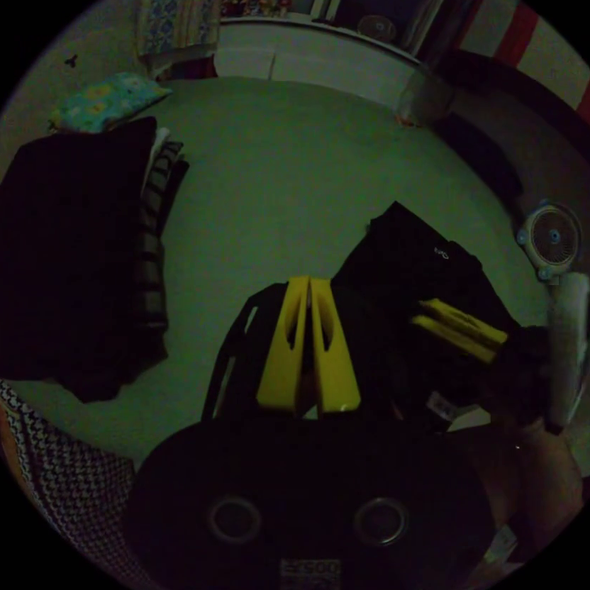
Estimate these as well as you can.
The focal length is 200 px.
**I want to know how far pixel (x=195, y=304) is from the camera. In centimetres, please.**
28.5 centimetres.

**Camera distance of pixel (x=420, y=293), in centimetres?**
It's roughly 33.8 centimetres from the lens.

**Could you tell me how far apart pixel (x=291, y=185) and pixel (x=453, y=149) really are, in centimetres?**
Roughly 144.4 centimetres.

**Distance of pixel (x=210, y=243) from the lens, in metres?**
The camera is 0.322 metres from pixel (x=210, y=243).

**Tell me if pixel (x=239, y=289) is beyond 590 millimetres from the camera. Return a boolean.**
false

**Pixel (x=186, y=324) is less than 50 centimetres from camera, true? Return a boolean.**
true

